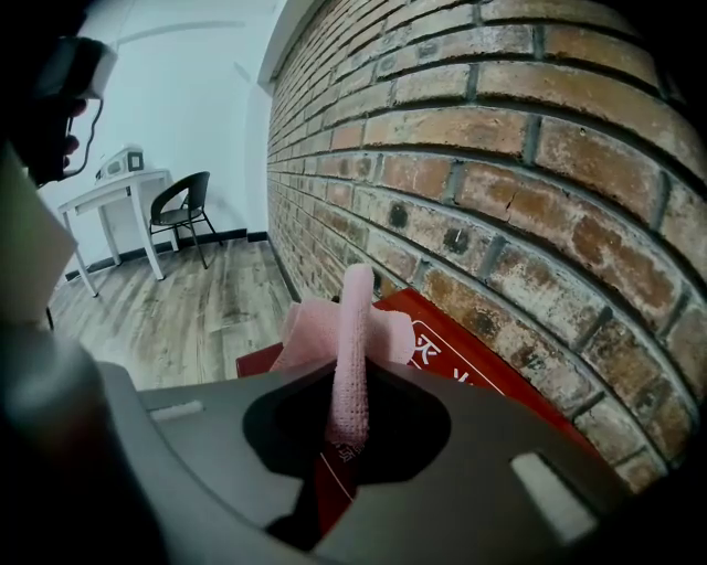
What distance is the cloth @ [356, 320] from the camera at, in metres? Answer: 0.10 metres
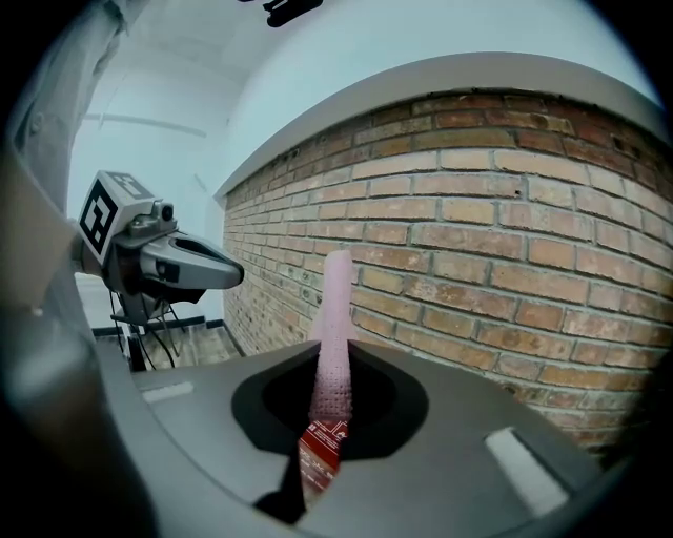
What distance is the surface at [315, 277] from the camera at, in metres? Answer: 0.54 metres
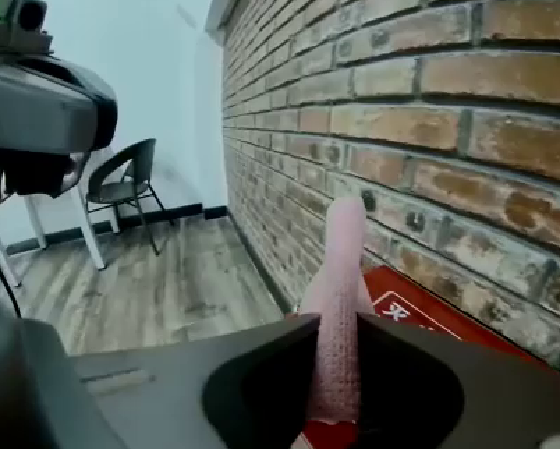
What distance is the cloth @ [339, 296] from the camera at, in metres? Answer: 0.09 metres
